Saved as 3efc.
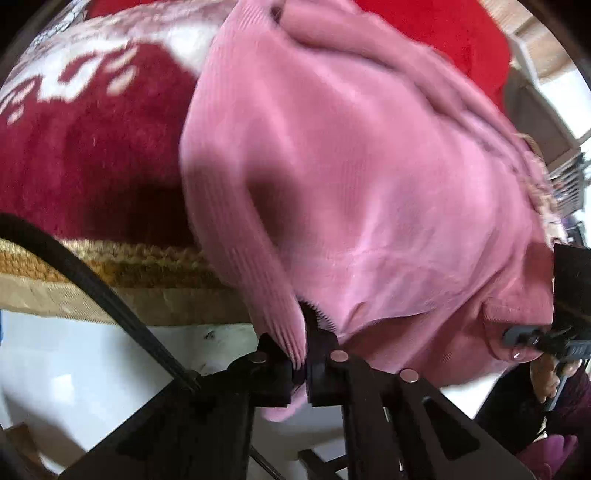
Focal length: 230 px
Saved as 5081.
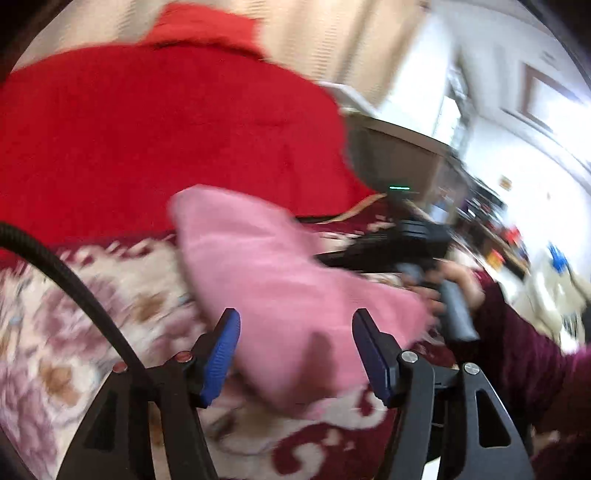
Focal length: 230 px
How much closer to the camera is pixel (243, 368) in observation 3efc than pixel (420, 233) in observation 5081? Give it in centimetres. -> 14.8 cm
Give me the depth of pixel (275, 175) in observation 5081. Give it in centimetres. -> Approx. 54.6 cm
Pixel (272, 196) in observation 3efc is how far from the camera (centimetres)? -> Approx. 8.0 cm
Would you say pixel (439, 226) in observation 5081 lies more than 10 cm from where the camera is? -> Yes
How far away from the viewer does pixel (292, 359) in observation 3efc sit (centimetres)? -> Approx. 7.5 cm
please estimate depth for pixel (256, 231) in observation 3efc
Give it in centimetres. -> Approx. 7.2 cm
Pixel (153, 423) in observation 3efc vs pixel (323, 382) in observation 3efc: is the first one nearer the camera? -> Yes
